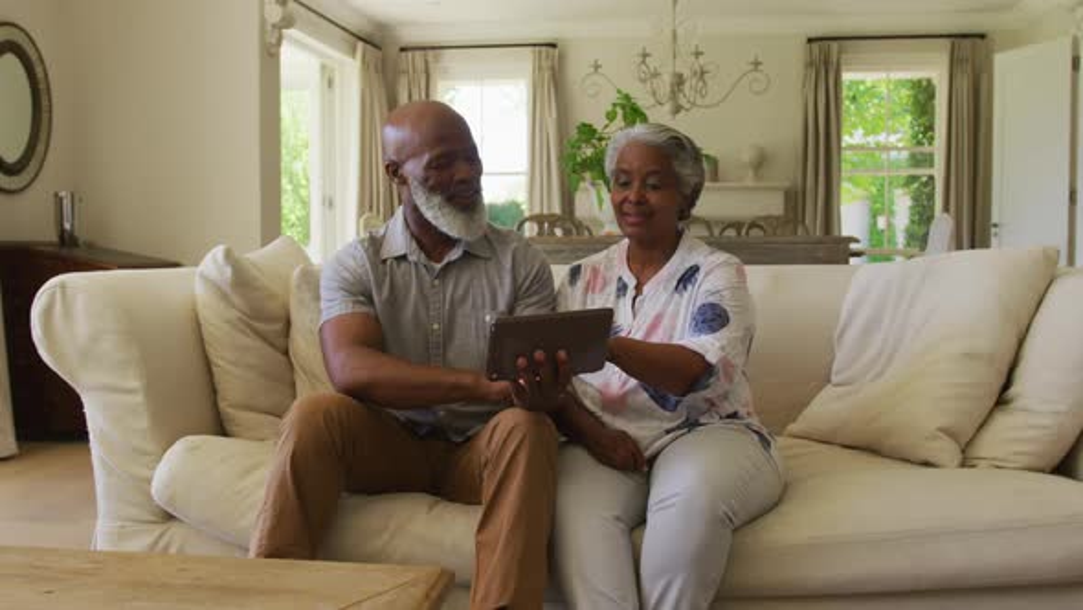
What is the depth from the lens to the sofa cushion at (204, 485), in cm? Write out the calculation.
Opposite edges: (150, 489), (265, 489)
Physical span parallel to the image plane ≈ 22.2 cm
Span in pixels = 265 − 150 = 115 px
Focal length ≈ 1020 px
Depth = focal length × physical span / span in pixels = 1020 × 22.2 / 115 = 196.9 cm
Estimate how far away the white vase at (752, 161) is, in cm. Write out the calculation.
Opposite edges: (753, 144), (753, 183)
Physical span parallel to the image plane ≈ 33.4 cm
Span in pixels = 183 − 144 = 39 px
Depth = focal length × physical span / span in pixels = 1020 × 33.4 / 39 = 873.5 cm
